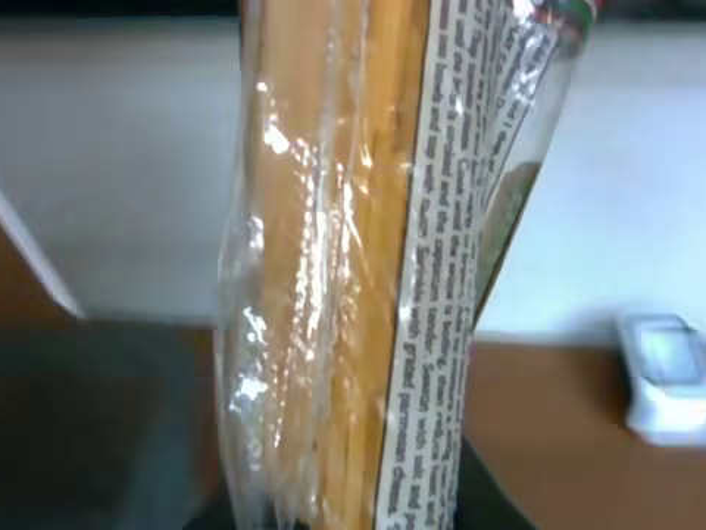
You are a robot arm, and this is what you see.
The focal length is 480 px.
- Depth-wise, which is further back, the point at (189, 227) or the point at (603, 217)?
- The point at (189, 227).
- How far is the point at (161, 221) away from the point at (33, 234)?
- 204 mm.
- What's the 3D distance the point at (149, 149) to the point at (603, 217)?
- 506 mm.
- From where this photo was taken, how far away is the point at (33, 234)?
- 658 mm.
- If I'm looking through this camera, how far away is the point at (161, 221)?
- 607 mm.
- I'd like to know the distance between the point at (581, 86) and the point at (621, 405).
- 406 mm.
